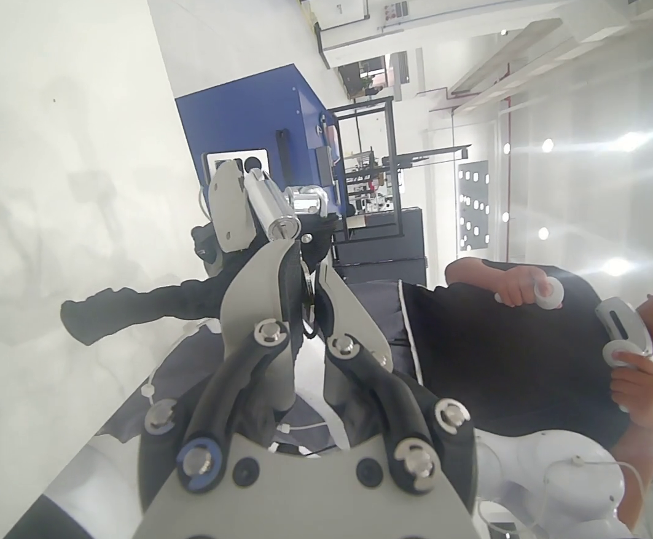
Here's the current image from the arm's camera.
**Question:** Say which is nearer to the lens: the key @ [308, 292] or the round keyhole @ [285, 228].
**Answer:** key

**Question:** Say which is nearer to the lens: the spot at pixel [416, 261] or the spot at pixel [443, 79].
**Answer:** spot at pixel [416, 261]

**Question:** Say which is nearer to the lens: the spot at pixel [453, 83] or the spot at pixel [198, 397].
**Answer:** spot at pixel [198, 397]

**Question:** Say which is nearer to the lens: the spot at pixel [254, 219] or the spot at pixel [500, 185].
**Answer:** spot at pixel [254, 219]

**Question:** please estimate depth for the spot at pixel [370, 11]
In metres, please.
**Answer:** 4.87

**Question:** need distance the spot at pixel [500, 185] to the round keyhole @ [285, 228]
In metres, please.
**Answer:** 7.47

